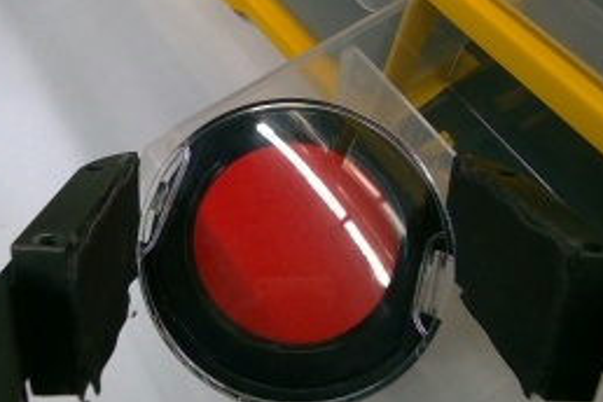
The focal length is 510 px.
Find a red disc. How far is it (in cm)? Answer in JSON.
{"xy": [295, 232], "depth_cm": 8.6}
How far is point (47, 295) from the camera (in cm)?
6.6
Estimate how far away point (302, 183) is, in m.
0.089
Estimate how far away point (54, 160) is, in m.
0.266
